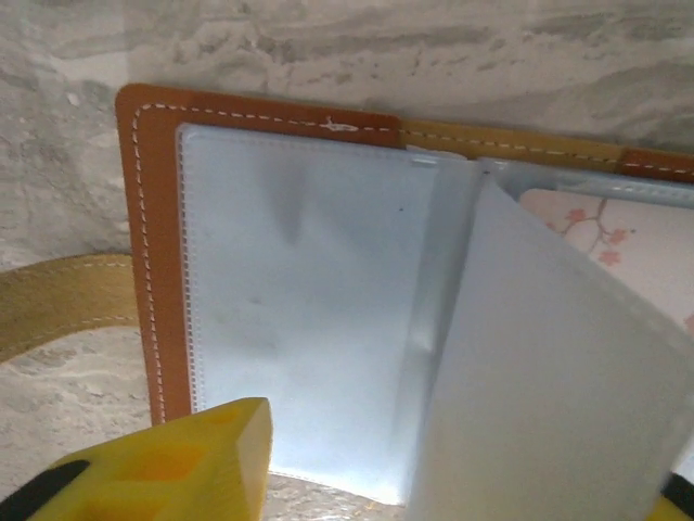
The 3D distance between the spot at pixel column 334, row 395 and the spot at pixel column 239, row 113 comes to seven centimetres.
The Euclidean distance from the spot at pixel column 372, row 356 to the spot at pixel column 593, row 121 measures seven centimetres.
Comparing the spot at pixel column 81, row 359 with the spot at pixel column 239, row 113, the nearer to the camera is the spot at pixel column 239, row 113.
From the viewpoint of this photo, the spot at pixel column 317, row 384 is eleven centimetres away.
